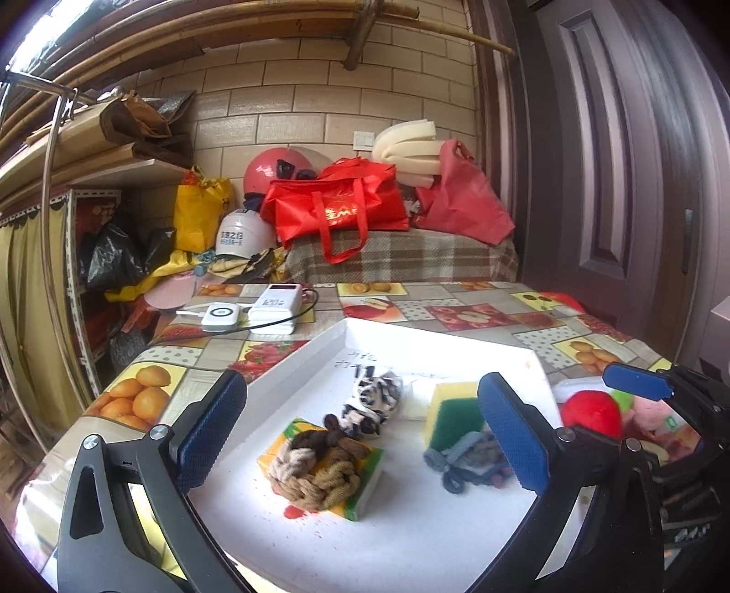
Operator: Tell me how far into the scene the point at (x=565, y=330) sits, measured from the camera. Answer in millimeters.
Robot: About 438mm
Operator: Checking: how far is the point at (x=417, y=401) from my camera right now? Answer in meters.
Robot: About 0.238m
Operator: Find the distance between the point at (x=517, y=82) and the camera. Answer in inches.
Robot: About 27.4in
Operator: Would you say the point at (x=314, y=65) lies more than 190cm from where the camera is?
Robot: No
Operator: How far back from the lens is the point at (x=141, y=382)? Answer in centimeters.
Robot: About 23.8cm
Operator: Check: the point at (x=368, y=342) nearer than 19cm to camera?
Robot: No
